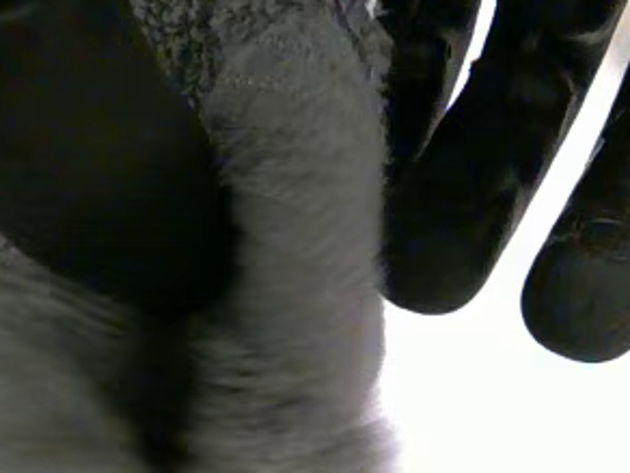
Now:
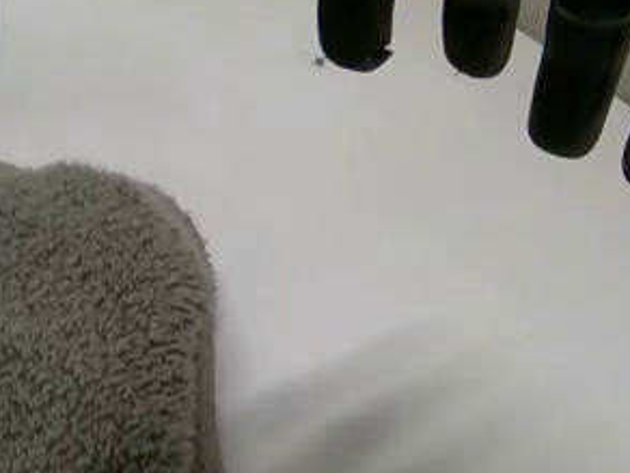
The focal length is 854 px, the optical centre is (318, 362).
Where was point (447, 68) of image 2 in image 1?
hidden
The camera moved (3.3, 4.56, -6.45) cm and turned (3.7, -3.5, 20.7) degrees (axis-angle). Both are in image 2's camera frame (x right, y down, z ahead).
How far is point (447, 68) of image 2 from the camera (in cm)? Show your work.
Same point in image 1: hidden, so can't triangulate
Depth ~ 55.2 cm
